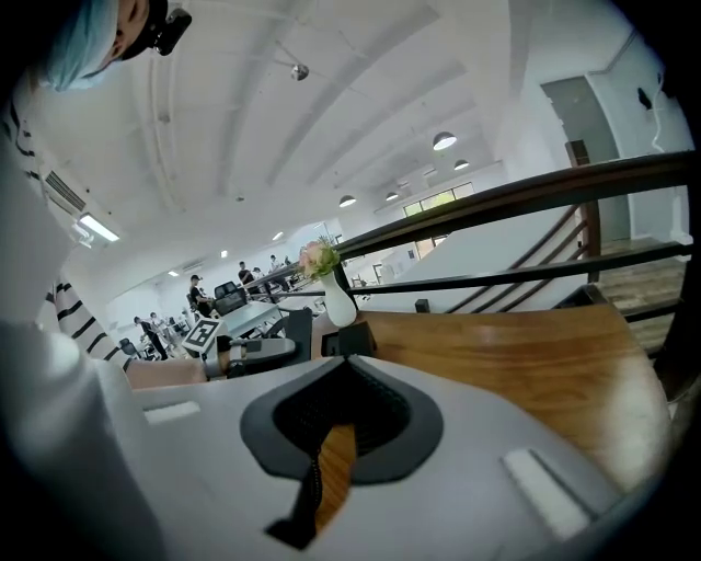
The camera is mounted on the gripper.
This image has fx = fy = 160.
### Of the spot at (353,130) and the spot at (294,233), which has the smaller depth?
spot at (353,130)

### The spot at (229,236) or the spot at (364,139), farther from camera?
spot at (229,236)

### Report the depth value at the spot at (215,277). (Unit: meters)
4.28

### Work out how far the spot at (257,194) is from the camera's viewpoint. (Unit: meters)
4.27

### From this vantage point, how far off is the spot at (392,126)? (Unit: meters)
3.23

